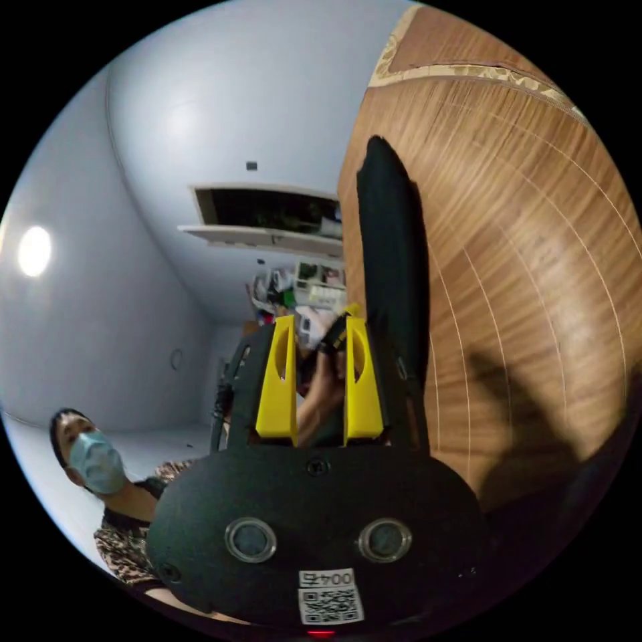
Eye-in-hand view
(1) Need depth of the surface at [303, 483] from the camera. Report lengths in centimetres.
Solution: About 4.1 cm
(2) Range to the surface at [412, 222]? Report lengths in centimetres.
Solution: About 31.3 cm
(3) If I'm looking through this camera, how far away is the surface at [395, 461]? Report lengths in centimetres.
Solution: About 4.6 cm
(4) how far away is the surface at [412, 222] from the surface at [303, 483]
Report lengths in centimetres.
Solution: About 41.1 cm
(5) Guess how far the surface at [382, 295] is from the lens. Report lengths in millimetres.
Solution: About 401 mm
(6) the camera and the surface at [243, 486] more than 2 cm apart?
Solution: Yes
